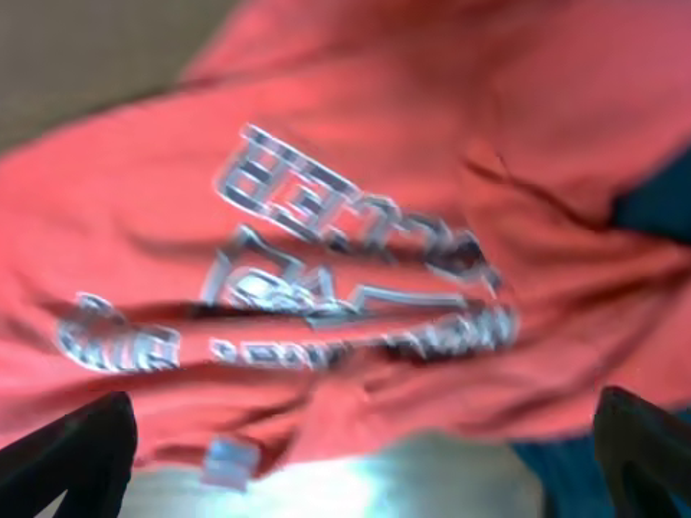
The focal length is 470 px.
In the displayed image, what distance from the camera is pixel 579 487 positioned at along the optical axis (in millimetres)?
284

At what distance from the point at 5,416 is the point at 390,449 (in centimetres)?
25.6

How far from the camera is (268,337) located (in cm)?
28.9

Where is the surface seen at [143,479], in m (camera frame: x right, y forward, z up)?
(-0.138, 0.323, -0.151)

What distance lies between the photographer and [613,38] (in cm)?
26.9

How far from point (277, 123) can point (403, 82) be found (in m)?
0.083

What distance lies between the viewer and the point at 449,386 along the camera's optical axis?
0.278 meters

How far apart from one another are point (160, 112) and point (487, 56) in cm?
21.3

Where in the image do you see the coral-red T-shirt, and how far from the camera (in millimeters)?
[379,216], 284 millimeters

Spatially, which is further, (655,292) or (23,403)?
(23,403)

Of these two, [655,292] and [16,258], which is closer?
[655,292]

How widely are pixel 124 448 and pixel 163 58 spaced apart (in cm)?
28.8

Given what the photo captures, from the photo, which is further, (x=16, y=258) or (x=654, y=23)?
(x=16, y=258)

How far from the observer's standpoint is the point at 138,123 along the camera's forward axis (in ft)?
1.029

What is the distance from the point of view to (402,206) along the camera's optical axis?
0.929 feet

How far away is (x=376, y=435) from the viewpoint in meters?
0.288

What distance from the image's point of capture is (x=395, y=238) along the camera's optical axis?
0.282 metres

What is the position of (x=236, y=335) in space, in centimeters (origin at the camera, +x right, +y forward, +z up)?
(-6.7, 29.1, -4.8)
